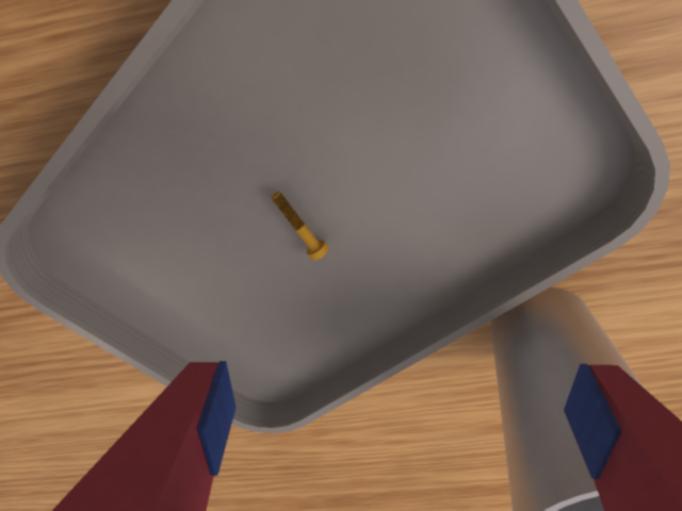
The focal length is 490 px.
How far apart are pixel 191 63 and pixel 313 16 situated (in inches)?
1.86

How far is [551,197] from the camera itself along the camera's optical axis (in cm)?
19.7

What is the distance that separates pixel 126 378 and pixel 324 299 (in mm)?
134

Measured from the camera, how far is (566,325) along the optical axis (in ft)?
0.667

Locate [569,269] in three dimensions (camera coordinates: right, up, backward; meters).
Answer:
(0.094, -0.006, -0.197)

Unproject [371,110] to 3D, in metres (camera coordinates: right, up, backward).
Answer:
(0.011, 0.054, -0.181)

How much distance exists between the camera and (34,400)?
303 mm

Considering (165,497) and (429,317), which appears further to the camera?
(429,317)

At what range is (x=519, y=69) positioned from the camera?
0.169 m

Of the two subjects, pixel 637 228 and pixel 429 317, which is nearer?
pixel 637 228

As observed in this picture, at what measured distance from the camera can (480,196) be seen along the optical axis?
19.9 cm

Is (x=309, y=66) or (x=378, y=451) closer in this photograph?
(x=309, y=66)

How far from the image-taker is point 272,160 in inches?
7.71

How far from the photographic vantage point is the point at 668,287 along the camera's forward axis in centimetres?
22.4

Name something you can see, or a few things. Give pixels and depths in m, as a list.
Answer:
- tray (375, 160): 0.193 m
- bolt (301, 228): 0.206 m
- cup (539, 394): 0.181 m

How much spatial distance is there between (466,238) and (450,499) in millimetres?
225

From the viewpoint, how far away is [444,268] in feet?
0.728

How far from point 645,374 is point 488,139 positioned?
17.0cm
